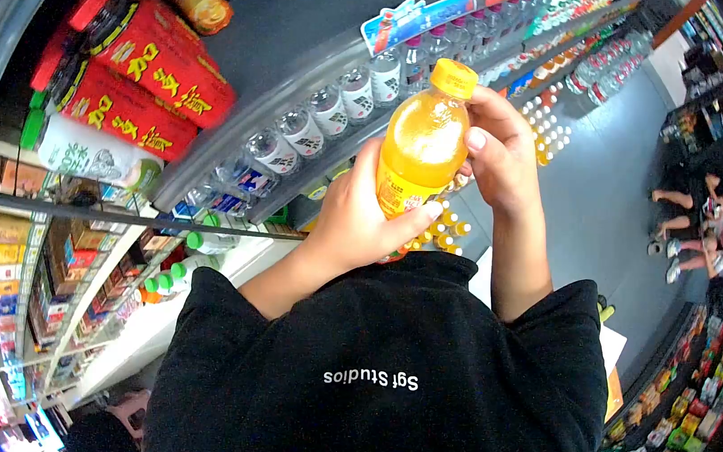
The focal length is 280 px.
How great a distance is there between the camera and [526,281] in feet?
0.86

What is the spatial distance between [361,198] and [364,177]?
1.7 centimetres

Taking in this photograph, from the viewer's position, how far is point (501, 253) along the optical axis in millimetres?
278

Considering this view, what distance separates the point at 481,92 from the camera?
18.2cm

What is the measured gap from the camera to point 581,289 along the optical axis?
24.2 centimetres

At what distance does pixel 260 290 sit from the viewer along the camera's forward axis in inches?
11.87

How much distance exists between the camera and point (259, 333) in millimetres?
262

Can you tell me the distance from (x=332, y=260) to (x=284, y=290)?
76 millimetres

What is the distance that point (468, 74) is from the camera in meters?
0.15

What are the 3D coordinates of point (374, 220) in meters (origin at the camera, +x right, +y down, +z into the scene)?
(0.011, -0.004, 0.231)

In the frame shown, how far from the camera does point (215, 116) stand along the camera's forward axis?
0.896 ft

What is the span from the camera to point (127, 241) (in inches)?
15.79

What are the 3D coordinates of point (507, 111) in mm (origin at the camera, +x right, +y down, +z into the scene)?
(116, -90, 182)

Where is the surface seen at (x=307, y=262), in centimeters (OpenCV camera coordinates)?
(-5.3, 3.6, 26.6)
